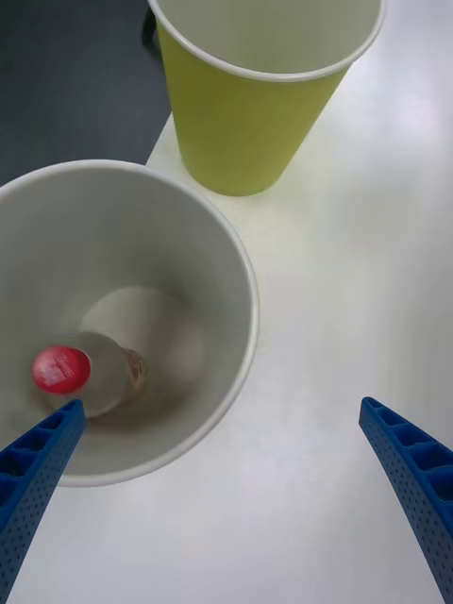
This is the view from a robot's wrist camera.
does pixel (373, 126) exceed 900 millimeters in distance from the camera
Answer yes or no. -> No
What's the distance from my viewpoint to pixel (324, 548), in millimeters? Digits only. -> 422
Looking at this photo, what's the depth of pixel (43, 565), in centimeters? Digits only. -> 39.5
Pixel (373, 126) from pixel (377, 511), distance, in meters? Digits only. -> 0.538
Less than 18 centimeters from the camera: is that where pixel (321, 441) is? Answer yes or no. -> No
